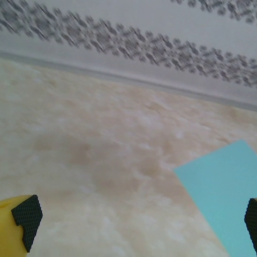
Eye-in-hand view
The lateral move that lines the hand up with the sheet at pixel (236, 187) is 0.162m to the right.
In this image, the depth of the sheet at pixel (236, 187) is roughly 0.364m.
